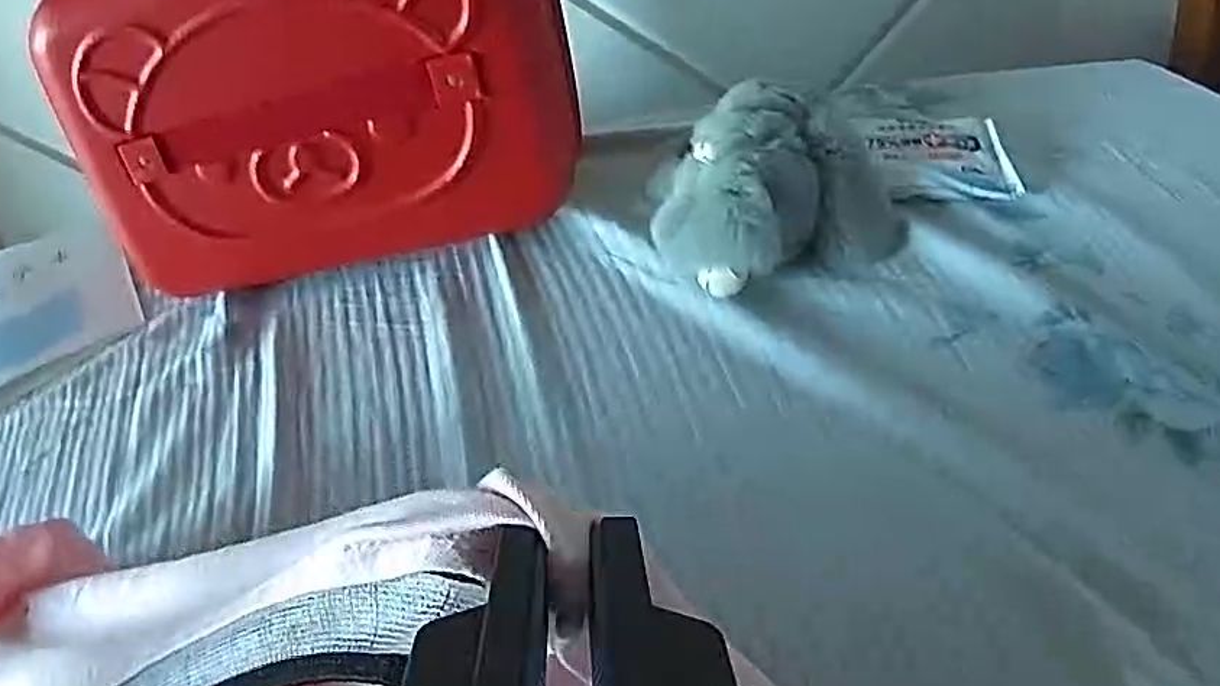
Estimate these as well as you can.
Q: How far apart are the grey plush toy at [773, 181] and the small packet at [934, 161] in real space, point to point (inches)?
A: approximately 5 inches
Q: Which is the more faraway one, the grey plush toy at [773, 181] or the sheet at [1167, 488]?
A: the grey plush toy
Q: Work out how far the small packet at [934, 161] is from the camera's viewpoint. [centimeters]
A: approximately 52 centimeters
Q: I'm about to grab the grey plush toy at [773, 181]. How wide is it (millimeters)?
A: approximately 126 millimeters
